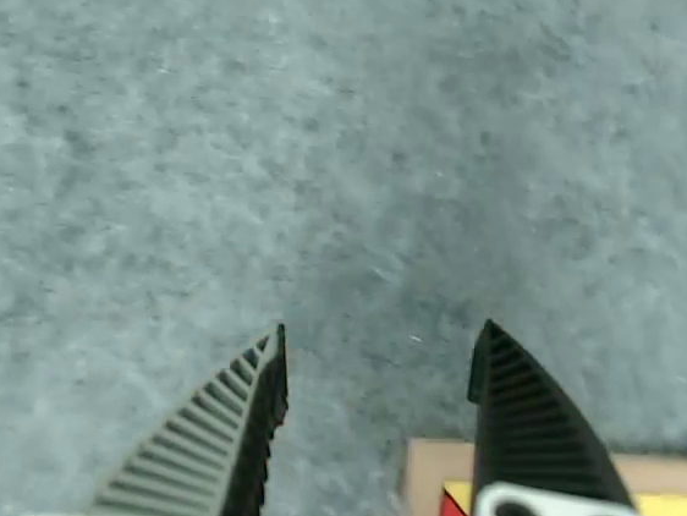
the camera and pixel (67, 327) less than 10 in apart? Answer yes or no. yes
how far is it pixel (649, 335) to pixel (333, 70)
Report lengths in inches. 5.0
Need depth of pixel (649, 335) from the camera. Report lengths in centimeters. 17.4
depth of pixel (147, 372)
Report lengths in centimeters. 14.8
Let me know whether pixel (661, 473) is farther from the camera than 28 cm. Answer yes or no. no
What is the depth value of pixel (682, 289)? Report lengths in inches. 7.0
